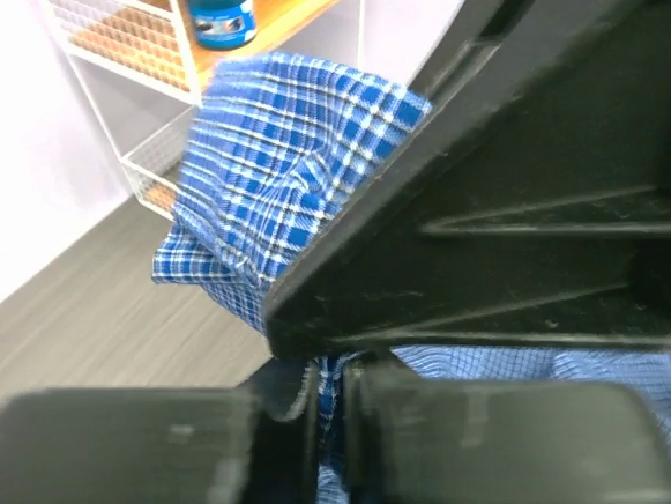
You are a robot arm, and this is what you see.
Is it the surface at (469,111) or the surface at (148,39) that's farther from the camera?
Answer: surface at (148,39)
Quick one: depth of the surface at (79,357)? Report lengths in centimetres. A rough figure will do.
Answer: 52
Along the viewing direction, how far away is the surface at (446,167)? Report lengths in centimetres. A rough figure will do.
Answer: 7
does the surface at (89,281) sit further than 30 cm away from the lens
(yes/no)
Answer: yes
